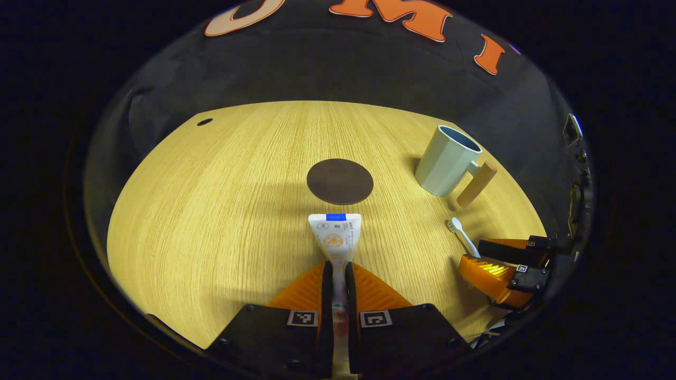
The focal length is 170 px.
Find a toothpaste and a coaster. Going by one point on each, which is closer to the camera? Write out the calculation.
Toothpaste: pixel (336, 236), depth ≈ 12.8 cm
Coaster: pixel (339, 181), depth ≈ 22.1 cm
Depths: 12.8 < 22.1
Answer: toothpaste
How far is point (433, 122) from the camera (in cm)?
47.2
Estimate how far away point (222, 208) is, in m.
0.172
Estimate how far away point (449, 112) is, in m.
0.491
